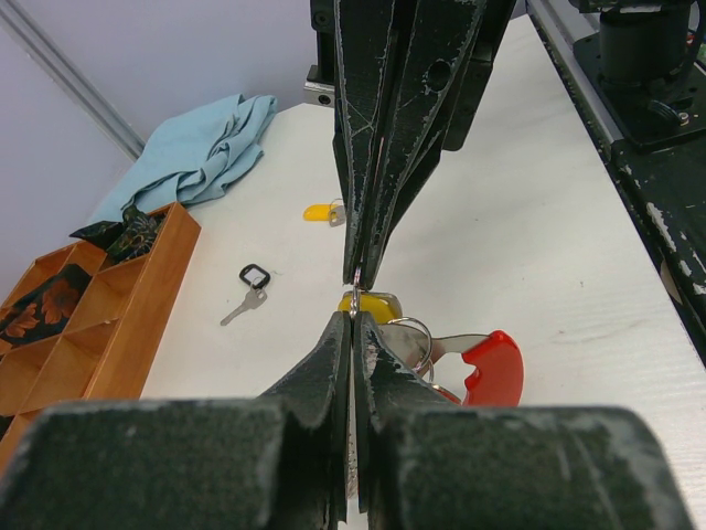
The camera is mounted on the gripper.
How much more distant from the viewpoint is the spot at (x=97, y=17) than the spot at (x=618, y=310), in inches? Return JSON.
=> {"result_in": 15.5}
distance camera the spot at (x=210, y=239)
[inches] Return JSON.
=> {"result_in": 20.9}
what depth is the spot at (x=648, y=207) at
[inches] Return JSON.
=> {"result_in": 11.9}
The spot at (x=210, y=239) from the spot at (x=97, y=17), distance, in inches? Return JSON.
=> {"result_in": 17.2}
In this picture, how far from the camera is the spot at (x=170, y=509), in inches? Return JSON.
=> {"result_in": 1.1}
